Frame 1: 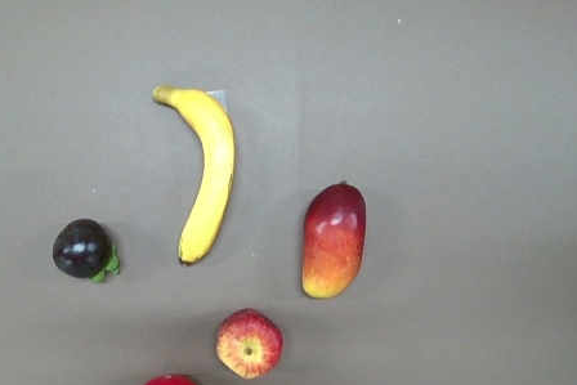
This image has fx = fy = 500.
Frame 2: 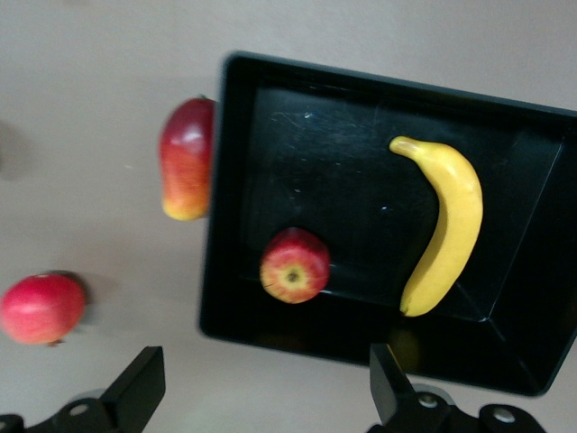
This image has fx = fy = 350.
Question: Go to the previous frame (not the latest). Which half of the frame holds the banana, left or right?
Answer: Left

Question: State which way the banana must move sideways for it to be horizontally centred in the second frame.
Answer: Left

